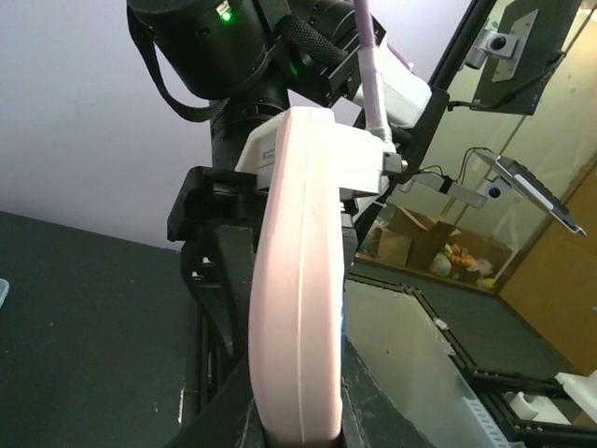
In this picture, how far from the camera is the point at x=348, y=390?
0.066 meters
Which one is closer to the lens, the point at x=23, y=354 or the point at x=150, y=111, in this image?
the point at x=23, y=354
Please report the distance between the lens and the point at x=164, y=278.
0.619 meters
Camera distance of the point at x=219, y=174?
0.181 meters
